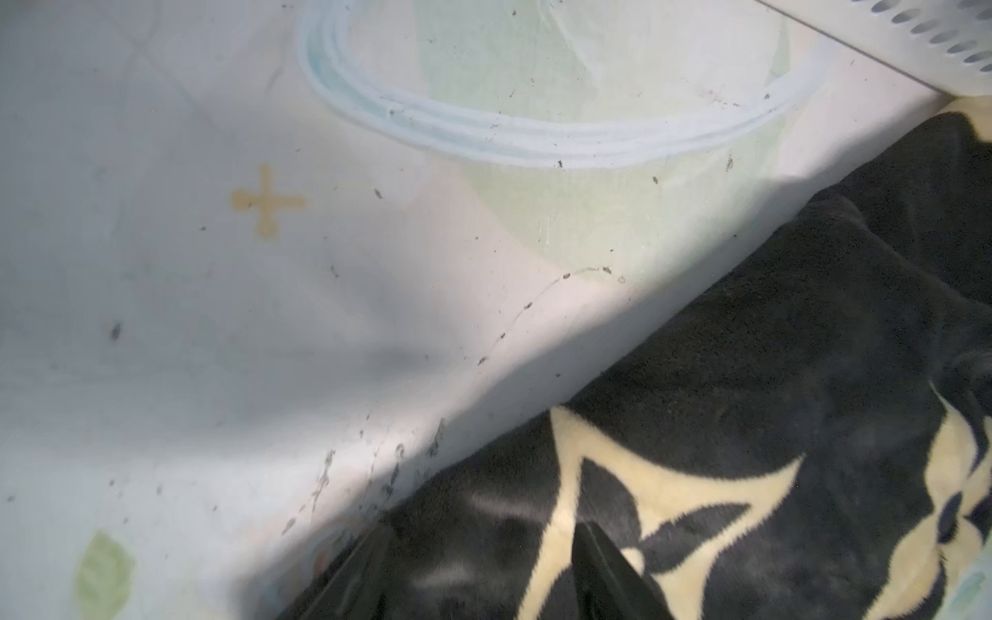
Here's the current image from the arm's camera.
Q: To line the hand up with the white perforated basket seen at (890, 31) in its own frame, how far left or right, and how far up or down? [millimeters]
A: Right 204 mm, up 132 mm
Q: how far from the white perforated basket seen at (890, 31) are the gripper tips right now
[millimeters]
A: About 289 mm
